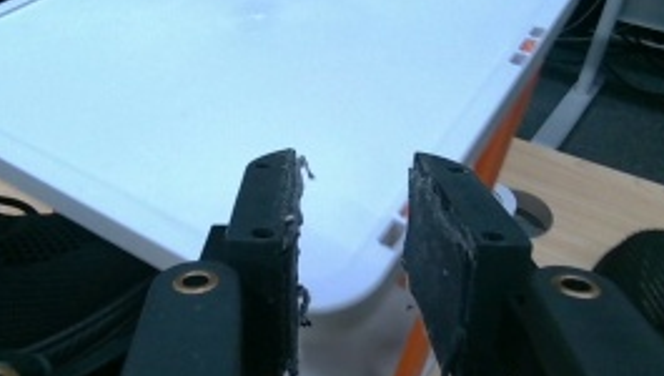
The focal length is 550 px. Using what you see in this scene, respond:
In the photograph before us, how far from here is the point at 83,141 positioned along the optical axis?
186 millimetres

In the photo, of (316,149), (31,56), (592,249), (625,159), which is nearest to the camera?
(316,149)

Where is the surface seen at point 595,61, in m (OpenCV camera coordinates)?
(0.728, -0.351, 1.530)

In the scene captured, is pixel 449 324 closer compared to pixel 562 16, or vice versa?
pixel 449 324

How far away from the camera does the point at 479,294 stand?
78mm

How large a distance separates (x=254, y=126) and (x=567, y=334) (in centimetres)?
14.4

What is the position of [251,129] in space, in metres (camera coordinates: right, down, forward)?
(-0.028, -0.021, 0.190)

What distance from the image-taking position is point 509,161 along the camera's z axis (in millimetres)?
438

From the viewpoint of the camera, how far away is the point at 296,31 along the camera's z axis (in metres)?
0.240

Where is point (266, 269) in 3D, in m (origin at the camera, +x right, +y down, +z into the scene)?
(-0.009, 0.012, 0.077)

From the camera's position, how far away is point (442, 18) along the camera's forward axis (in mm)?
241

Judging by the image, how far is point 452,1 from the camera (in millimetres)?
252

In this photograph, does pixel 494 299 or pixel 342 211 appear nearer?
pixel 494 299

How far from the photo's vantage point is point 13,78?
0.709 ft

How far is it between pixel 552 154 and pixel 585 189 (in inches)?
1.69

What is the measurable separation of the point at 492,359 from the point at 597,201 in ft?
1.196

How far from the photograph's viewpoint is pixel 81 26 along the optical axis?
247 mm

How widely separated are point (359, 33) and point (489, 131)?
7.7 centimetres

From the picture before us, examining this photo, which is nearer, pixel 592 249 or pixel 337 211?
pixel 337 211

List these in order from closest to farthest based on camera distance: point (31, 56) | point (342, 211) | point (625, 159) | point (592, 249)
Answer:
1. point (342, 211)
2. point (31, 56)
3. point (592, 249)
4. point (625, 159)

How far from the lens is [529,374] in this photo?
2.85 inches

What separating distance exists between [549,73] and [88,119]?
1.767m

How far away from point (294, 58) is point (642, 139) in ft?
5.181
